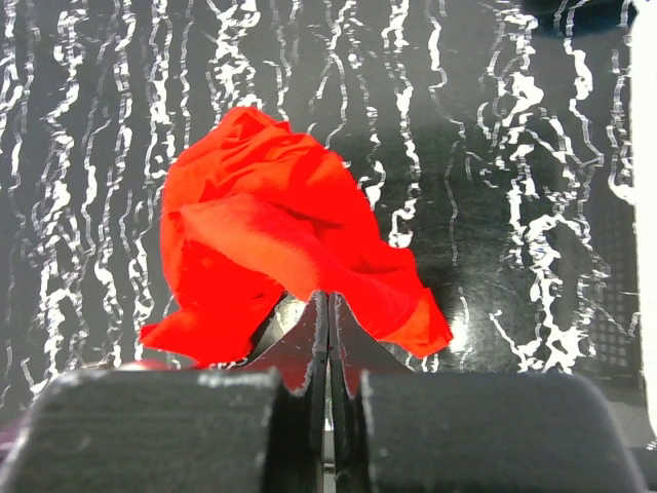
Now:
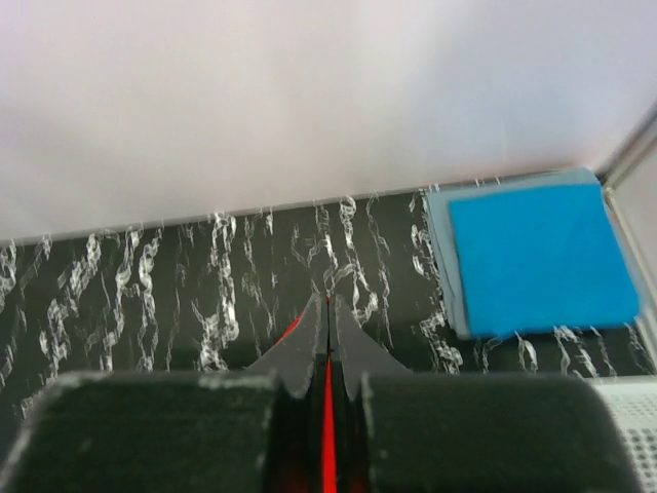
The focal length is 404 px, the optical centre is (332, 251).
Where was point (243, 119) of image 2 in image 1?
out of view
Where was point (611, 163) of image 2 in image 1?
out of view
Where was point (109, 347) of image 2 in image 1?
[122, 53]
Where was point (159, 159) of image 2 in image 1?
out of view
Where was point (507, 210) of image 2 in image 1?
out of view
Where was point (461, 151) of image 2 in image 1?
out of view
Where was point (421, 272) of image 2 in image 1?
out of view
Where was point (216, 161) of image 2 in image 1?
out of view
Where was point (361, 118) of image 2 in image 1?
out of view
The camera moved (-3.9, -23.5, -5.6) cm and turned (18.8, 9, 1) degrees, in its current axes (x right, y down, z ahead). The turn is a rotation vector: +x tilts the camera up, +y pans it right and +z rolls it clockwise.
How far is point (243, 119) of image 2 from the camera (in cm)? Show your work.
Match in image 1: out of view, so can't triangulate
Depth ~ 49.9 cm
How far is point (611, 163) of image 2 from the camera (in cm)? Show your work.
Match in image 1: out of view, so can't triangulate
Depth ~ 63.6 cm
